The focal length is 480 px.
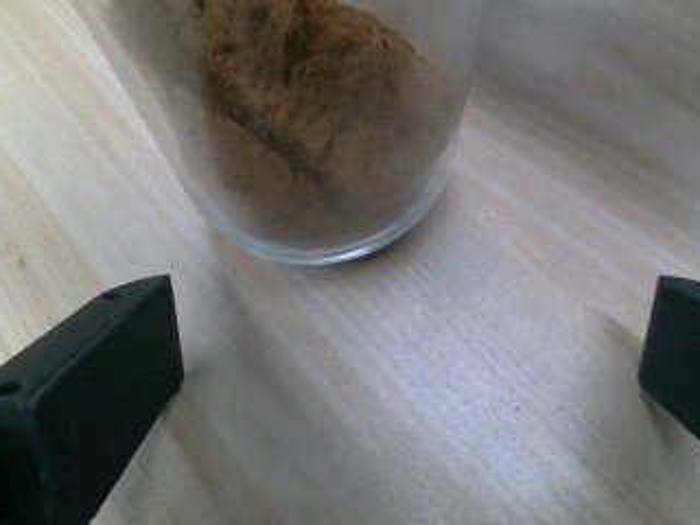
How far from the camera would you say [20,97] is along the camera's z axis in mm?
170

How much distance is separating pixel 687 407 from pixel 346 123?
7.8 cm

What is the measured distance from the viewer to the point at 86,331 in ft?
0.235

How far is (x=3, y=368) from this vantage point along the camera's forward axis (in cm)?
6.3

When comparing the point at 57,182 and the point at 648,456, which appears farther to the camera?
the point at 57,182

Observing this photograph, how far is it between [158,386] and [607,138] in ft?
0.500

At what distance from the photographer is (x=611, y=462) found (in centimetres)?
11.0

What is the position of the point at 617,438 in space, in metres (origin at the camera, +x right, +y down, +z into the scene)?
(0.065, 0.043, 0.112)

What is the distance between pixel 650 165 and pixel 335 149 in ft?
0.381

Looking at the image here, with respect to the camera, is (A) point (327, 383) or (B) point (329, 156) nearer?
(B) point (329, 156)

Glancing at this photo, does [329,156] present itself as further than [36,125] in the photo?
No

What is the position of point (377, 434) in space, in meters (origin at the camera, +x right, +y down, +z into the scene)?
(0.007, 0.042, 0.115)

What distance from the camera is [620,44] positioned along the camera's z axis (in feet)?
0.577

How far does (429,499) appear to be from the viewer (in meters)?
0.108

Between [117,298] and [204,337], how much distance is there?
0.047m

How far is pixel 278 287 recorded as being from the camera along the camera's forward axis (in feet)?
0.438

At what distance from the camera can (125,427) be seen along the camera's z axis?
3.04 inches

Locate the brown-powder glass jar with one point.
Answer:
[327, 121]
